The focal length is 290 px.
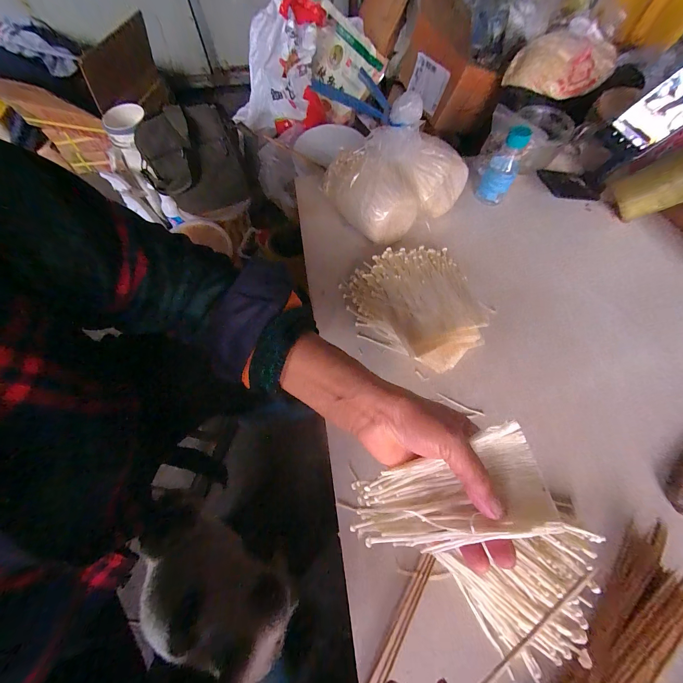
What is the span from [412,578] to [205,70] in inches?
66.92

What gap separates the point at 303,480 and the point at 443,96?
0.868 meters

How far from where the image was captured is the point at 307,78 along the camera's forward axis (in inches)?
26.80

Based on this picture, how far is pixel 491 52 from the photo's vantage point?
1.800 ft

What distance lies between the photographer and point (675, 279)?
405 mm

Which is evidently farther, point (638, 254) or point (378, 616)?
point (638, 254)

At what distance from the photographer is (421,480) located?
23.2 cm

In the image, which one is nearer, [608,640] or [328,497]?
[608,640]

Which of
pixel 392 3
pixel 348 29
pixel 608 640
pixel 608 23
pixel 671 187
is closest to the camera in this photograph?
pixel 608 640

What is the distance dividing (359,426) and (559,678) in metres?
0.272

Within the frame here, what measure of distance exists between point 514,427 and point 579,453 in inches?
7.68

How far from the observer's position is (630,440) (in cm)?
33.1

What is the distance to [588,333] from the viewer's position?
0.385 m

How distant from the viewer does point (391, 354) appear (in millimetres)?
381

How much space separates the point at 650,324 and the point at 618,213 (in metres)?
0.191

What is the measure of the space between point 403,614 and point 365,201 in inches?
18.19

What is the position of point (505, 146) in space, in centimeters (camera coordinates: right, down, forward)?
(23.7, -28.2, 42.3)

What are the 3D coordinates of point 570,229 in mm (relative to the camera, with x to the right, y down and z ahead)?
(349, -170, 445)

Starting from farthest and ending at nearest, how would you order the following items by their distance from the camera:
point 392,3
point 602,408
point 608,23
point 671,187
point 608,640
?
point 392,3, point 608,23, point 671,187, point 602,408, point 608,640

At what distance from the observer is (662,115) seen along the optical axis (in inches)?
15.16

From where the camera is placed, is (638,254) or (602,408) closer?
(602,408)

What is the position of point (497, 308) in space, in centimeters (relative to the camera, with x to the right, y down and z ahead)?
(21.4, -4.5, 40.2)

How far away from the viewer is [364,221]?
0.402 m
